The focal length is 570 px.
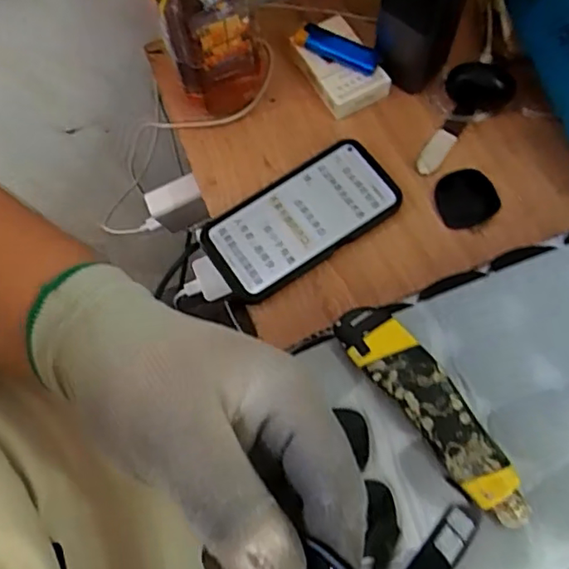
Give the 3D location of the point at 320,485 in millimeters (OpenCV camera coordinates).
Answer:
(12, 66, 187)

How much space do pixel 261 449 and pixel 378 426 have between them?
186 mm

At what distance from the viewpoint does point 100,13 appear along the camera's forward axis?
0.523 meters

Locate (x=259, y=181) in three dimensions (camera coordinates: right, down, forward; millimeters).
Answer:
(-22, -91, 505)

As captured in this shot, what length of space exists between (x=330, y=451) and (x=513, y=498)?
0.203 m

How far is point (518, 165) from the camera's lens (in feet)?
1.668

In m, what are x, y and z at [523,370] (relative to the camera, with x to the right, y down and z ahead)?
(0.157, 0.056, 0.373)

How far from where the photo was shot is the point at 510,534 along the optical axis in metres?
0.342

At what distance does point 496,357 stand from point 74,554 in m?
0.274

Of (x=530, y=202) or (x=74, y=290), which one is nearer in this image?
(x=74, y=290)

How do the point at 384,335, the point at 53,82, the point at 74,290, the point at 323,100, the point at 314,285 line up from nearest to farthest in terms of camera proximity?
the point at 74,290 < the point at 384,335 < the point at 314,285 < the point at 323,100 < the point at 53,82

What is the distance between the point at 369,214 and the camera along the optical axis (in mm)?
483

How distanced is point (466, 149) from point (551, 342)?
0.697 ft

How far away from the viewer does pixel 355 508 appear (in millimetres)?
183

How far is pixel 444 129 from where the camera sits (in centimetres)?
52.3

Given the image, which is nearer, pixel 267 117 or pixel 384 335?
pixel 384 335

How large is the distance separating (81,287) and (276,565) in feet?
0.421

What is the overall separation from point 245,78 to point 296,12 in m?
0.108

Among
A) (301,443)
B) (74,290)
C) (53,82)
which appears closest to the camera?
(301,443)

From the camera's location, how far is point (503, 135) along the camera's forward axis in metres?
0.521

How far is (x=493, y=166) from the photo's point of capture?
509 millimetres

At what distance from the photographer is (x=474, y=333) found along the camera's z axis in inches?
15.01

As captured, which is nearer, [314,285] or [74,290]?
[74,290]
